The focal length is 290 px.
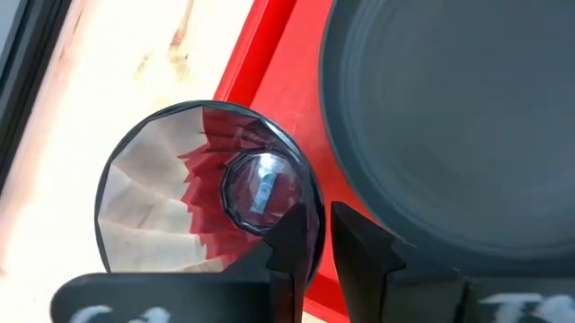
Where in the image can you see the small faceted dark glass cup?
[207,194]

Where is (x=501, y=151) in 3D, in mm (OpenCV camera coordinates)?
(139, -9, 189)

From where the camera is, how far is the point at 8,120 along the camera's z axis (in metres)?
0.232

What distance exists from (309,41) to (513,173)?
164mm

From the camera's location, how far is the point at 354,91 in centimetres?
19.6

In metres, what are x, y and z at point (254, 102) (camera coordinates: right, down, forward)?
(-0.026, -0.046, 0.217)

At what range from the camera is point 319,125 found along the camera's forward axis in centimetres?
21.2

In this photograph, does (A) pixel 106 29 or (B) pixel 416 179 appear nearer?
(B) pixel 416 179

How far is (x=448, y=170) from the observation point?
19.3 cm

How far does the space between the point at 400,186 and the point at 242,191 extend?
112mm

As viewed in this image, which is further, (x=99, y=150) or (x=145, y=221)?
(x=99, y=150)

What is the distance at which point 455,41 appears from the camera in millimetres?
191

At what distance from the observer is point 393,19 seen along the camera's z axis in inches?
7.56

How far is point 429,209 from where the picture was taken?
189mm

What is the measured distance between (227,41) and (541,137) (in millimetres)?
226

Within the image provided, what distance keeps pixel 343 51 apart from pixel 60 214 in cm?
26.1

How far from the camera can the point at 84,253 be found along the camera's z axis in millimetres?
240

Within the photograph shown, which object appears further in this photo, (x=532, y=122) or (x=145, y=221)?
(x=532, y=122)
